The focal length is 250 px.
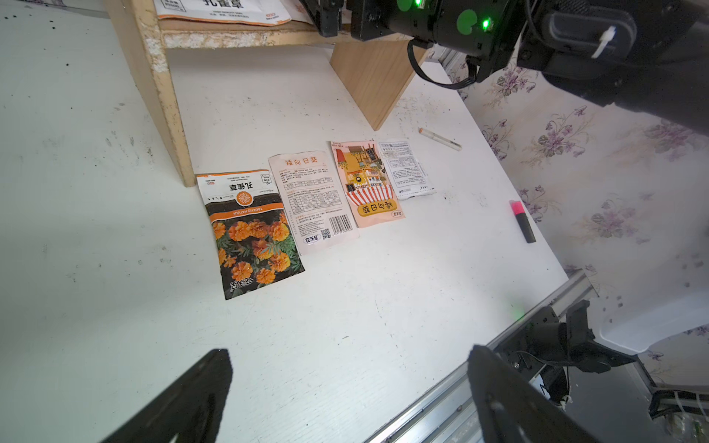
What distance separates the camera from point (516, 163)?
76.6 cm

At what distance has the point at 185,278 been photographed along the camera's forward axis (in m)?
0.32

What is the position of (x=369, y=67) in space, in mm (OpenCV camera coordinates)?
(39, -292, 512)

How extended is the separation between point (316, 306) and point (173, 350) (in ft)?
0.57

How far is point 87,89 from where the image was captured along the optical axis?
357mm

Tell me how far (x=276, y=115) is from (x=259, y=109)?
3.1cm

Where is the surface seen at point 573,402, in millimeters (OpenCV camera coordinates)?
(434, 335, 482)

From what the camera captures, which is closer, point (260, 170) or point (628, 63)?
point (628, 63)

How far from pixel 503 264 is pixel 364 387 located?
16.02 inches

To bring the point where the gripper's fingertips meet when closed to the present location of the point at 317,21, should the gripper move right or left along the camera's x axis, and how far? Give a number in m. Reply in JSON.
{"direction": "left", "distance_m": 0.030}

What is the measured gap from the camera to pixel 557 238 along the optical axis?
0.71 metres

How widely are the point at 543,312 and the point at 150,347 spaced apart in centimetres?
69.8

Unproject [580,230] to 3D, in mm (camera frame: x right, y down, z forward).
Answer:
(623, 31, 669)

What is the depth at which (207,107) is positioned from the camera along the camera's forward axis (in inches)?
16.54

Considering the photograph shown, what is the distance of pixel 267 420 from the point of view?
294mm

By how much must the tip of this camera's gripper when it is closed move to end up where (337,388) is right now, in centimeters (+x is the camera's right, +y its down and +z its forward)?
(-1.7, 16.5, 24.0)

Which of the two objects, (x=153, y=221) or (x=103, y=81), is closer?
(x=153, y=221)

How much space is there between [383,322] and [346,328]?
64mm

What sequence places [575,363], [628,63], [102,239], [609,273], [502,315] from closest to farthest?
[628,63]
[102,239]
[575,363]
[502,315]
[609,273]

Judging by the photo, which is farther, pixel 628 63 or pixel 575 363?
pixel 575 363

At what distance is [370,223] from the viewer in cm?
45.9

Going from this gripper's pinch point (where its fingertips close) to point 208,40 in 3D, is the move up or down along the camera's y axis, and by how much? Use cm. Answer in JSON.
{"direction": "up", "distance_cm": 18.7}

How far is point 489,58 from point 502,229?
1.698 feet

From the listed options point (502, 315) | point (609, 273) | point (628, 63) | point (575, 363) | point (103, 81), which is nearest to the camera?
point (628, 63)

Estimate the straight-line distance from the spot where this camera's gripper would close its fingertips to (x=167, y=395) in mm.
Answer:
57

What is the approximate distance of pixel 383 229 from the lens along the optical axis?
1.528ft

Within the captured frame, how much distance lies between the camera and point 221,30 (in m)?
0.21
